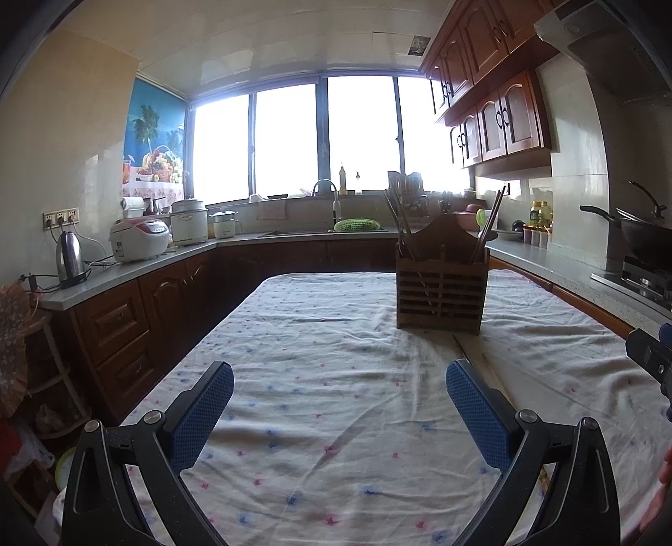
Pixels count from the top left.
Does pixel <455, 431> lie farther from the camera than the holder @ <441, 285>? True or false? False
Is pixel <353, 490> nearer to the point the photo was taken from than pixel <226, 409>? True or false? True
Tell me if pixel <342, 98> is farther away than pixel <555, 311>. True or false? True
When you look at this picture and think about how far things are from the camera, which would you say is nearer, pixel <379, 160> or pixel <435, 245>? Pixel <435, 245>
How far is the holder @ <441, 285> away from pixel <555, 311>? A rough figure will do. 32 cm
